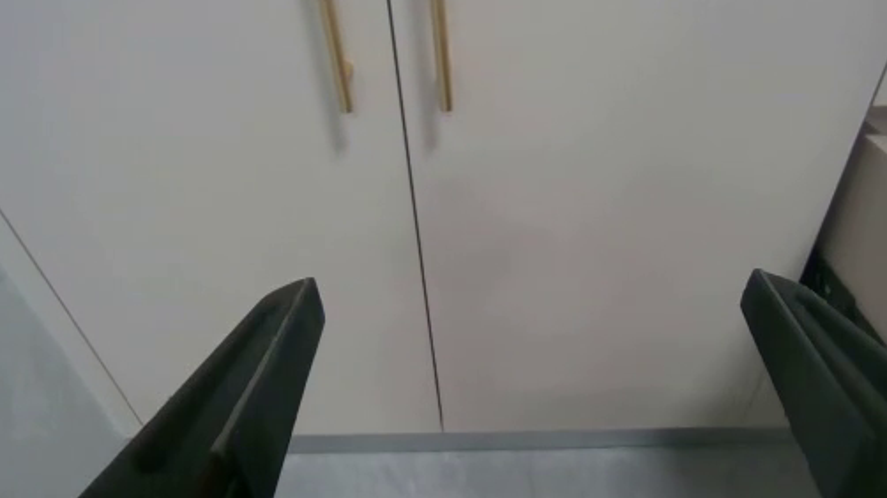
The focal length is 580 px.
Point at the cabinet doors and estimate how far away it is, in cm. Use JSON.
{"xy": [407, 207], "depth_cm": 54.1}
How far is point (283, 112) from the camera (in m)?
0.48
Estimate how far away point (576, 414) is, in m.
0.74
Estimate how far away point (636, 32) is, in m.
0.45
